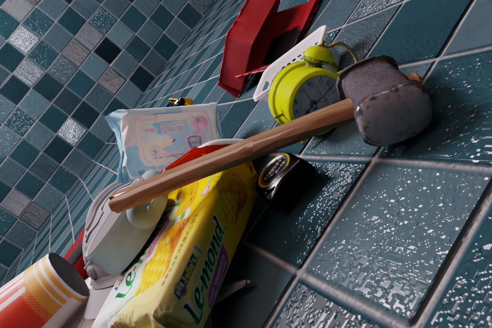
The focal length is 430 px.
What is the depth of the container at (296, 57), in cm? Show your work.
Endpoints: (252, 98), (339, 55)
Real size ≈ 14.0 cm
Size in the image = sqrt((339 - 252)^2 + (98 - 55)^2) = 97 px
Distance from the camera = focal length * real size / size in the image = 430 * 14.0 / 97 = 62.1 cm
